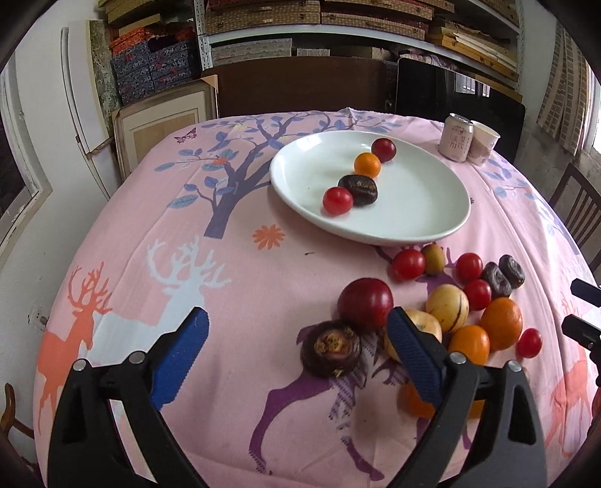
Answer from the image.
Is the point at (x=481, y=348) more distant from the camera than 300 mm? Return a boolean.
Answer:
false
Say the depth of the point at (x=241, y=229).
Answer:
About 242 mm from the camera.
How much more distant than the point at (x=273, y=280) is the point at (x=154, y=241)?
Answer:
Depth difference is 31 mm.
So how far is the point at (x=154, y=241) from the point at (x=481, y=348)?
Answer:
Somewhere around 330 mm.
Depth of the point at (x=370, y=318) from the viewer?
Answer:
Its depth is about 145 mm.
